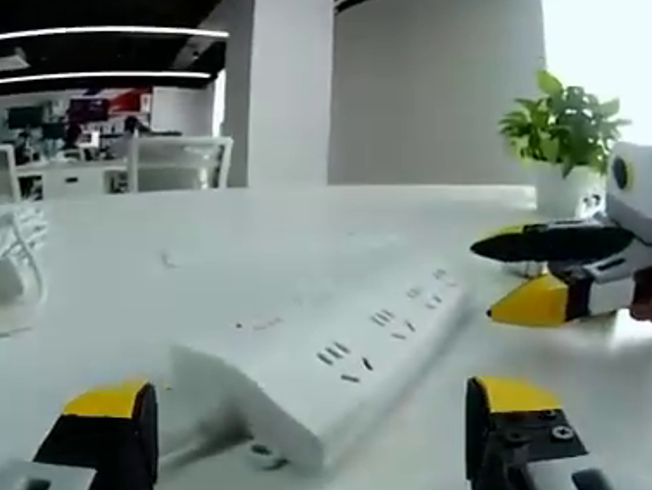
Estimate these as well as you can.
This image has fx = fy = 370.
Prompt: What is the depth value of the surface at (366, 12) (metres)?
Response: 2.964 metres

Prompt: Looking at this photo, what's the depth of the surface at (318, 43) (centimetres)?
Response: 266.3 centimetres

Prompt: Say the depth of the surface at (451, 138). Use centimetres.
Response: 253.6 centimetres

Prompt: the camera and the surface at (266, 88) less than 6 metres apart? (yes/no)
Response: yes

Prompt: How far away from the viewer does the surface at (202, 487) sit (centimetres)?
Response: 10.9 centimetres

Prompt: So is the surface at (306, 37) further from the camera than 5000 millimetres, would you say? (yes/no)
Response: no

